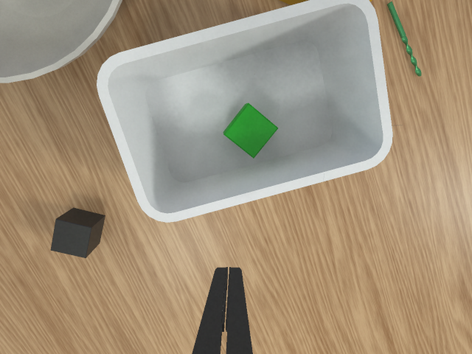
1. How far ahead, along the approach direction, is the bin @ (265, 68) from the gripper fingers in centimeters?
13.2 cm.
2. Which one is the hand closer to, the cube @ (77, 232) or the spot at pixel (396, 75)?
The cube @ (77, 232).
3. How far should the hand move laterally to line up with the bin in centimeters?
2.2 cm to the right.
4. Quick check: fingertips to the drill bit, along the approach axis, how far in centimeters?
14.6 cm.
